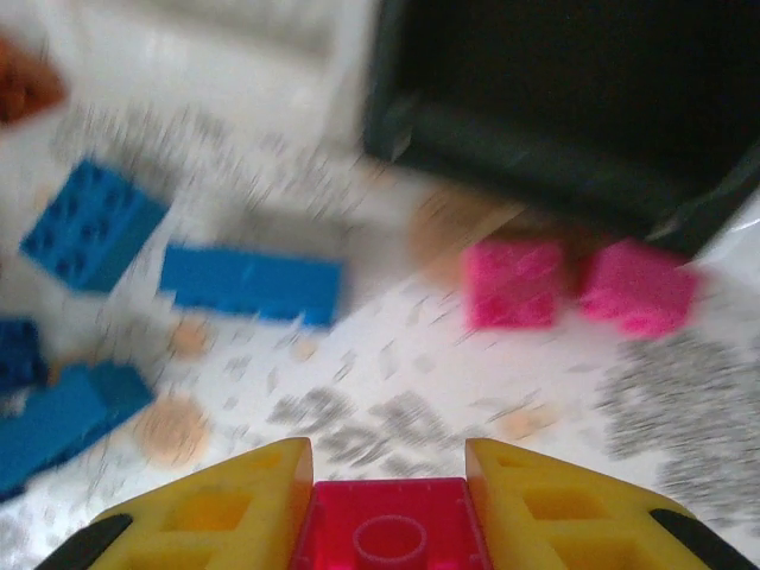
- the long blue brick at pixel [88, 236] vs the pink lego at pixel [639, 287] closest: the pink lego
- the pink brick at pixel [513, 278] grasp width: 3.3 cm
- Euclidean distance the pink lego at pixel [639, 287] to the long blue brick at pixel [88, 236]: 20.2 cm
